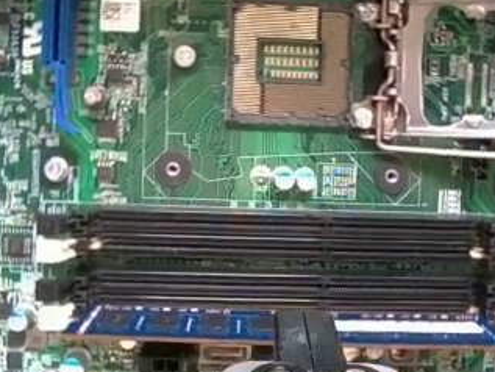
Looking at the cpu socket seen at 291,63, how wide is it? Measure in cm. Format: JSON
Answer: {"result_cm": 4.0}
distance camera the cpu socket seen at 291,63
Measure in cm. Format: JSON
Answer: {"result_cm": 21.1}
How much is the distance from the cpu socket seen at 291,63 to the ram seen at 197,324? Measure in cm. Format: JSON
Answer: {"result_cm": 9.1}
